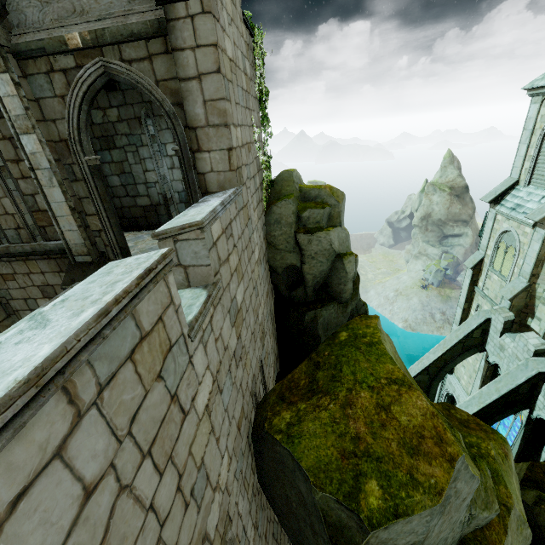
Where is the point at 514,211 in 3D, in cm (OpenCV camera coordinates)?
(1438, -361, 1617)

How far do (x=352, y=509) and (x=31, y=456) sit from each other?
3.60 meters

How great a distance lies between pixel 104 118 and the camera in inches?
315

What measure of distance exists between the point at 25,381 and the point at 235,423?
3.59 m

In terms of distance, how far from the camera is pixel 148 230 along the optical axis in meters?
9.52

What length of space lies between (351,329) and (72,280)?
20.5 ft

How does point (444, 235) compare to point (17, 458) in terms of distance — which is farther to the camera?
point (444, 235)

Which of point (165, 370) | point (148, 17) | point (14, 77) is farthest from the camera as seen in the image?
point (14, 77)

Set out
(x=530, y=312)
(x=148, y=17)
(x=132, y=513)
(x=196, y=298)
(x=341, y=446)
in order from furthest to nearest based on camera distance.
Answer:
1. (x=530, y=312)
2. (x=148, y=17)
3. (x=341, y=446)
4. (x=196, y=298)
5. (x=132, y=513)

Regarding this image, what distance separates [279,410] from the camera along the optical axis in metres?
5.06

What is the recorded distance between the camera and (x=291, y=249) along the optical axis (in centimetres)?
807

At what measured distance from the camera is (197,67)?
13.8 feet

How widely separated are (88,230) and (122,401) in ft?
18.1

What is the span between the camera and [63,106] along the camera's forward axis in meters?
4.96

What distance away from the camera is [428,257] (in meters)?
67.5

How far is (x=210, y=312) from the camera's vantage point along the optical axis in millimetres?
3359

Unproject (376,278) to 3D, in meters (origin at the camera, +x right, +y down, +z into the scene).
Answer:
(29.50, 1.57, 77.06)

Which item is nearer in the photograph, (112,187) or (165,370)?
(165,370)

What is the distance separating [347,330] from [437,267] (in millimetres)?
67419

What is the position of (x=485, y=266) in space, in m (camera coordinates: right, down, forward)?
(15.07, -0.39, 19.25)

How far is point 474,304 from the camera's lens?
2075cm

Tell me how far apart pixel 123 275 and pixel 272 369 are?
23.3ft

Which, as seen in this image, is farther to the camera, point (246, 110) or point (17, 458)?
point (246, 110)
